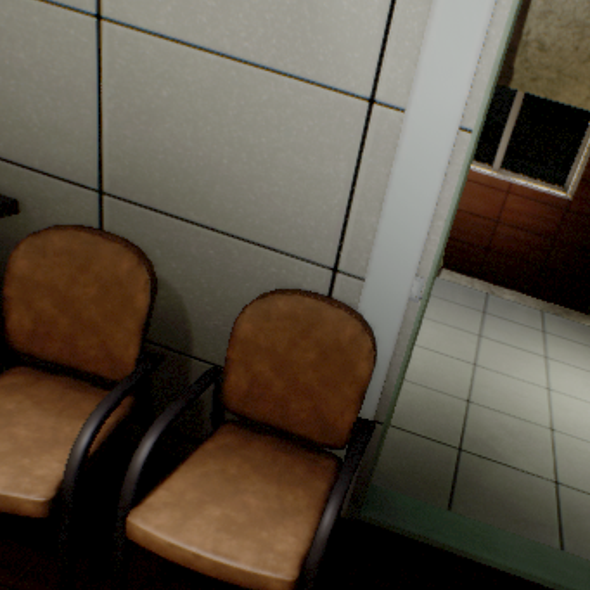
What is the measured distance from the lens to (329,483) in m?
1.60

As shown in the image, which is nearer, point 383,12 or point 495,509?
point 383,12

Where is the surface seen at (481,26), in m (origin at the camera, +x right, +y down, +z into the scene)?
(0.47, -0.64, 1.42)

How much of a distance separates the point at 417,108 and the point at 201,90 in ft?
2.08

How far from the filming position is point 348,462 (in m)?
1.44

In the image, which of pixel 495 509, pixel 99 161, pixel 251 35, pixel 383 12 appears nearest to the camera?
pixel 383 12

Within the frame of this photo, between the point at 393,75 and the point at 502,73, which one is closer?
the point at 393,75

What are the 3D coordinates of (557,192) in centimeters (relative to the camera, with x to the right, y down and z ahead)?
(429, -162, 883)

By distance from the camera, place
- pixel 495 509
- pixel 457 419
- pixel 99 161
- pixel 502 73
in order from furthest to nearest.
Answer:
1. pixel 502 73
2. pixel 457 419
3. pixel 495 509
4. pixel 99 161

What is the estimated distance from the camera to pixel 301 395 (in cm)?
168

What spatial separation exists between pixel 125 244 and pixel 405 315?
869mm

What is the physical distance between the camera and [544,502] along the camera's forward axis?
231 centimetres

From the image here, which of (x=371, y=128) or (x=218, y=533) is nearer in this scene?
(x=218, y=533)

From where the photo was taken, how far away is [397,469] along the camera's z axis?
7.82 feet

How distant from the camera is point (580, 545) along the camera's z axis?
6.83ft

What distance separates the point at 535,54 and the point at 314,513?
5.98 meters

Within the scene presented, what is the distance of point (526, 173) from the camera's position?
9112mm

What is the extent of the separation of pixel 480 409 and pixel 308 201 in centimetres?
184

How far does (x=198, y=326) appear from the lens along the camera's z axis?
80.3 inches

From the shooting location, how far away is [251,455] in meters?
1.65

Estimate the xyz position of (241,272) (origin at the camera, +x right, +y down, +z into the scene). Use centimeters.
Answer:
(-16, -6, 191)

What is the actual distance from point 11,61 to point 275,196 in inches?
35.3

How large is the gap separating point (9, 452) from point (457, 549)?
153 cm
